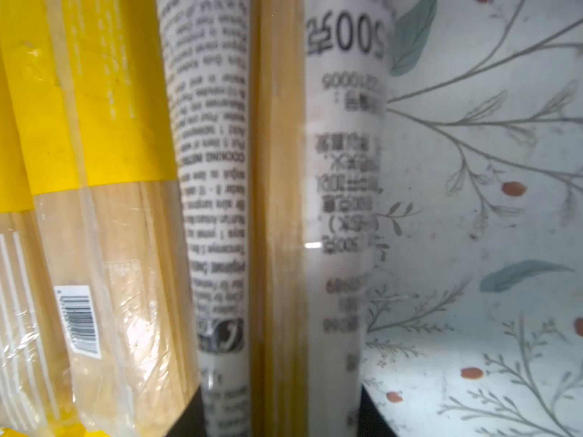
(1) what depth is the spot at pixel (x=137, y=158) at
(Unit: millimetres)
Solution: Roughly 108 mm from the viewpoint.
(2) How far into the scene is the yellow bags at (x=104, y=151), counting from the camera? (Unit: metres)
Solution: Its depth is about 0.106 m.
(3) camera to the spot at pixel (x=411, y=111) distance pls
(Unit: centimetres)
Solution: Estimated at 10.4 cm.
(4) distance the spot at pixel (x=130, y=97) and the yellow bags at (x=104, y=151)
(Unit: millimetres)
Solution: Around 26 mm, point to point.
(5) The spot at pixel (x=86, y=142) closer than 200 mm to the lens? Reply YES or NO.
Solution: YES
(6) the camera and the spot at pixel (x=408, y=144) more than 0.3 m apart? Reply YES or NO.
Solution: NO
